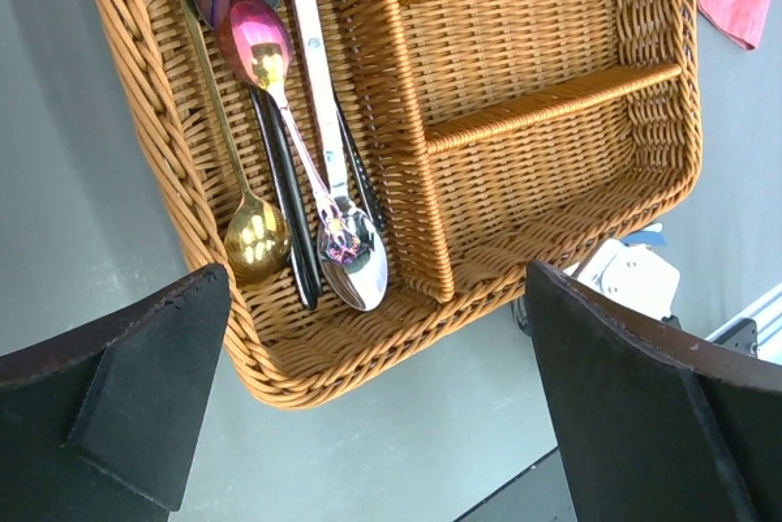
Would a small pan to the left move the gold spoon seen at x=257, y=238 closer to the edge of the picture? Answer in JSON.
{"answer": "no"}
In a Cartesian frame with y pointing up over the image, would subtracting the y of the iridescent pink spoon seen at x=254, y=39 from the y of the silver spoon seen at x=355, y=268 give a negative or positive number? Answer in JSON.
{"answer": "negative"}
